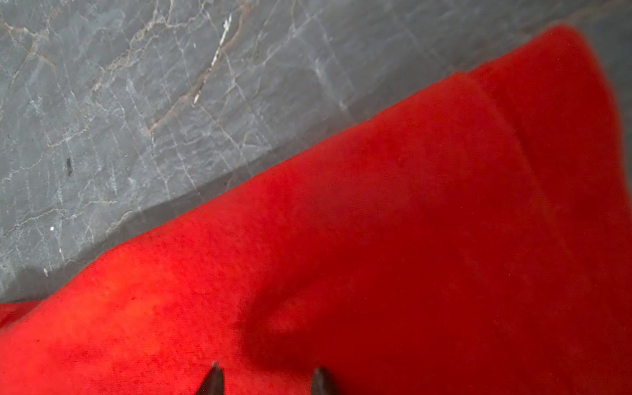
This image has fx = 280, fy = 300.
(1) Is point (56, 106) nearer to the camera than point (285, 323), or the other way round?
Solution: Point (285, 323).
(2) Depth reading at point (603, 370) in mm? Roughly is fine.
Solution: Approx. 72 mm.
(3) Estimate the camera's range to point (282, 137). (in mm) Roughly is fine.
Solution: Approx. 101 mm.
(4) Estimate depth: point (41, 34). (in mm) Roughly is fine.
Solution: Approx. 147 mm.
